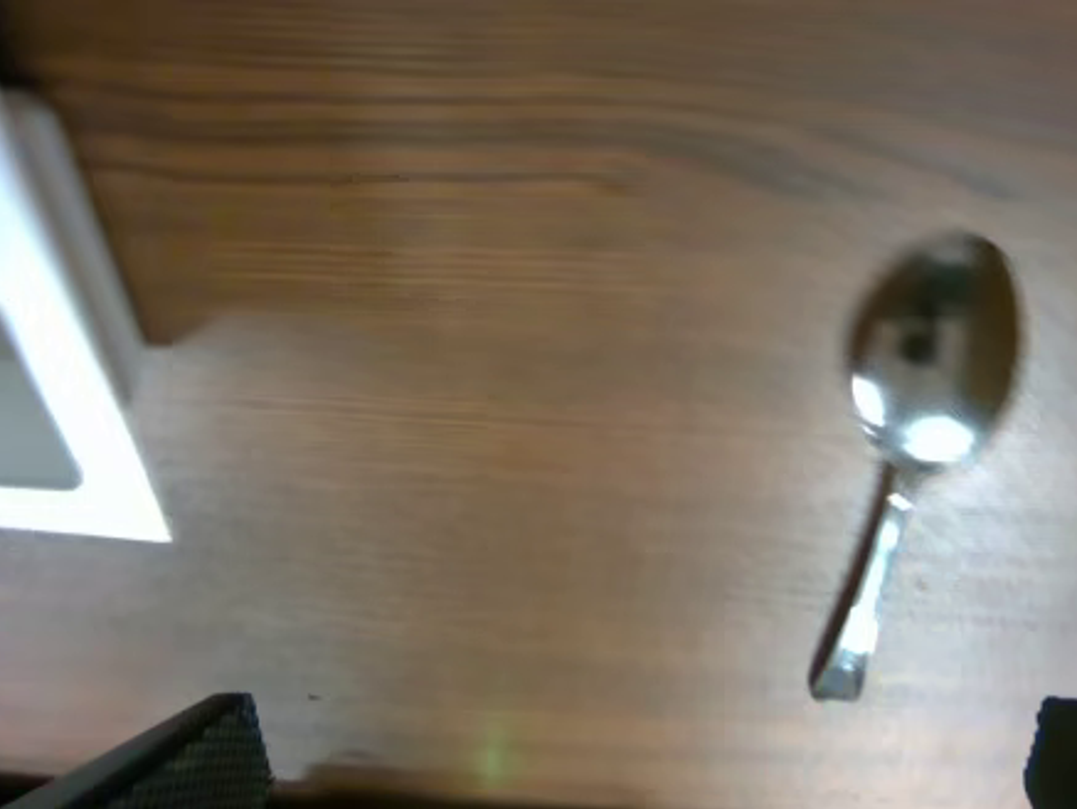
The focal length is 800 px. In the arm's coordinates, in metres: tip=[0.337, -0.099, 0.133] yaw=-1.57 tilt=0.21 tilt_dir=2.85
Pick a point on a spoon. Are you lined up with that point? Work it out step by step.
Spoon: at (932, 356)
Spot straight below the gripper: (674, 254)
Offset right in the picture ≈ 0.072 m
Offset up in the picture ≈ -0.026 m
Picture right, in the arm's axes = (cos(yaw), sin(yaw)) = (cos(-1.57), sin(-1.57)) = (0.001, -1.000)
Picture up, in the arm's axes = (-sin(yaw), cos(yaw)) = (1.000, 0.001)
Move = offset right × picture right + offset up × picture up = 0.072 × (0.001, -1.000) + (-0.026) × (1.000, 0.001) = (-0.026, -0.072) m
New position = tip + move = (0.337, -0.099) + (-0.026, -0.072) = (0.311, -0.171) m
Length of the move = √((-0.026)² + (-0.072)²) = 0.077 m
Lined up (within 0.02 m)? 0.077 ≥ 0.02, so no
